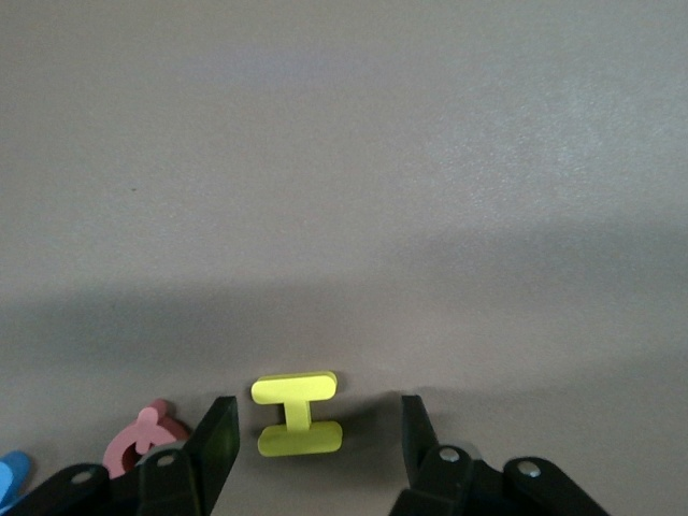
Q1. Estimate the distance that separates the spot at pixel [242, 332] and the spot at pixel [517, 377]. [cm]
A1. I get 10.7 centimeters.

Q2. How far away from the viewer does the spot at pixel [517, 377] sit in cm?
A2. Depth: 15.8 centimeters.

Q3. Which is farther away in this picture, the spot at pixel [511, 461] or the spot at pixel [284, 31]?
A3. The spot at pixel [284, 31] is further away.

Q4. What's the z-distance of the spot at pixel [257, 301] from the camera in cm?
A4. Roughly 15.9 centimeters from the viewpoint.

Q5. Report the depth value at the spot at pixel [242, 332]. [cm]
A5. 16.0 centimeters or so.

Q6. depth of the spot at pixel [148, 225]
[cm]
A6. About 15.9 centimeters.

